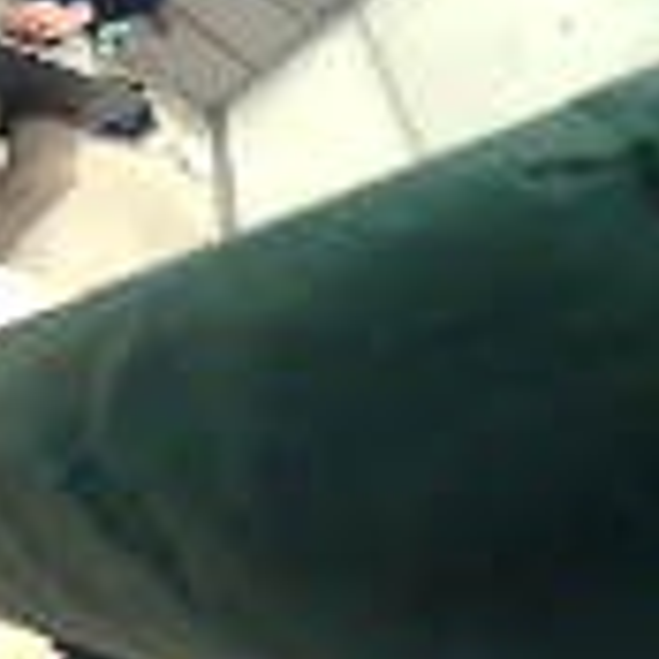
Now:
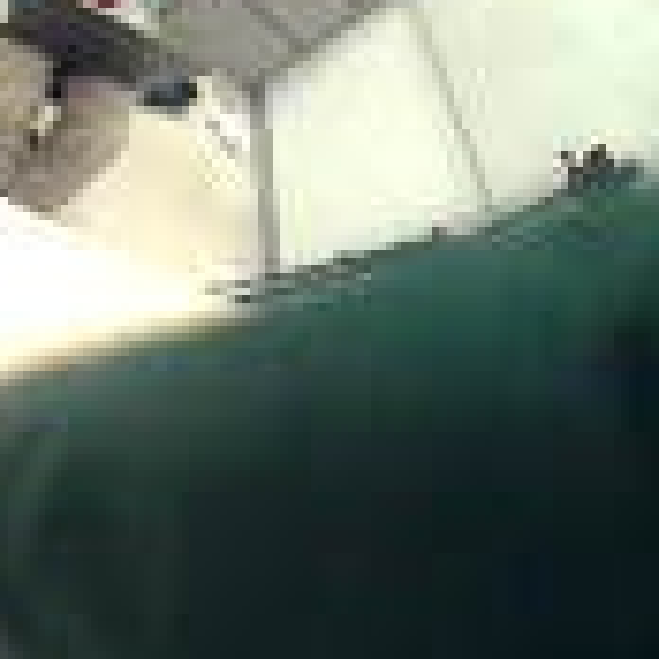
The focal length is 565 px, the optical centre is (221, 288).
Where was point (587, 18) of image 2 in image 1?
[531, 23]
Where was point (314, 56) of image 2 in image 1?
[269, 76]
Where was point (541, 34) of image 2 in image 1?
[487, 41]
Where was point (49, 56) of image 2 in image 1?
out of view
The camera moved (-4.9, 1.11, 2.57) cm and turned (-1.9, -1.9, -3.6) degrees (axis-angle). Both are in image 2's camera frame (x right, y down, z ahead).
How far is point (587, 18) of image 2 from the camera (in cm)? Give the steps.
In image 1: (531, 23)
Lens distortion: too large to triangulate
Depth ≈ 143.4 cm
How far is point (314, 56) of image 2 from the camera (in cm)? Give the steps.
In image 1: (269, 76)
Lens distortion: too large to triangulate
Depth ≈ 235.7 cm
